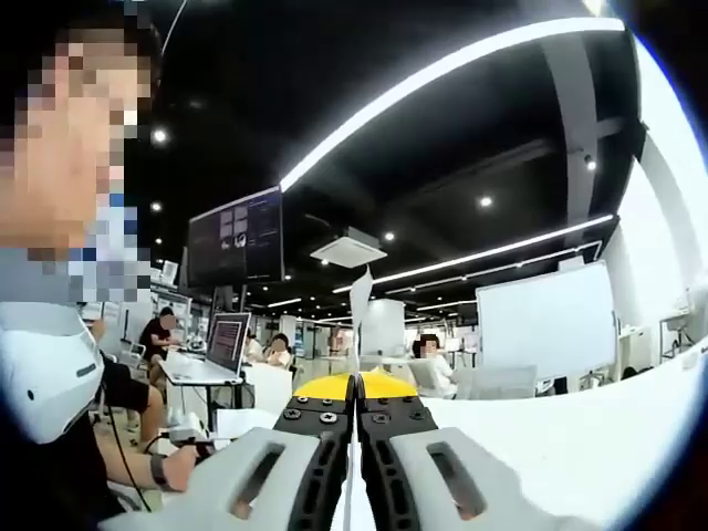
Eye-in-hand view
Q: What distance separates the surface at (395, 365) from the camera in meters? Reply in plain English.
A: From where the picture was taken, the surface at (395, 365) is about 3.63 m away.
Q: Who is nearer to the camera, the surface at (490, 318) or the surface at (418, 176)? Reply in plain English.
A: The surface at (490, 318) and the surface at (418, 176) differ in depth, and the closer of them is the surface at (490, 318).
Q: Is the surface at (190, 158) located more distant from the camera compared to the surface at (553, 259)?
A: Nope
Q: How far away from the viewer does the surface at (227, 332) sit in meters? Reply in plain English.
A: In this image, the depth of the surface at (227, 332) is roughly 0.81 m.
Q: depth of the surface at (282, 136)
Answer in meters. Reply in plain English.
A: The distance between the lens and the surface at (282, 136) is 2.07 m.
